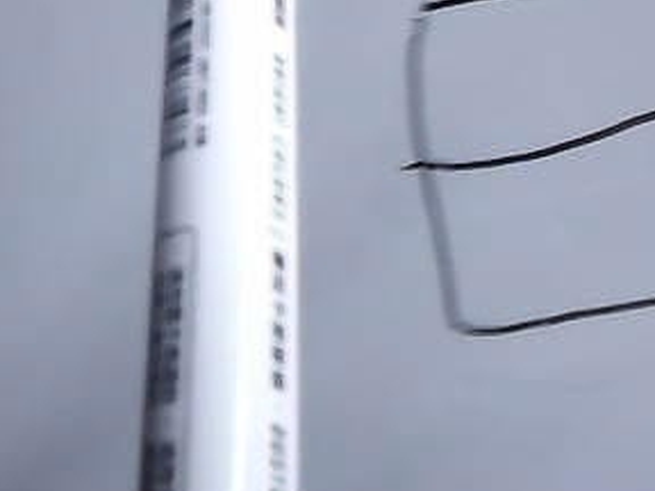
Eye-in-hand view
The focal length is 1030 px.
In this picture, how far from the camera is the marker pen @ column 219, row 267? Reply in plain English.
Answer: That's 99 mm.
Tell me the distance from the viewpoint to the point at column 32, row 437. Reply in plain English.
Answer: I'd say 426 mm.
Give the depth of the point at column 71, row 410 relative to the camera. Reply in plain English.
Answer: The point at column 71, row 410 sits about 413 mm away.
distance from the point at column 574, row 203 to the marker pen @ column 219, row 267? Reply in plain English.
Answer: They're about 233 mm apart.
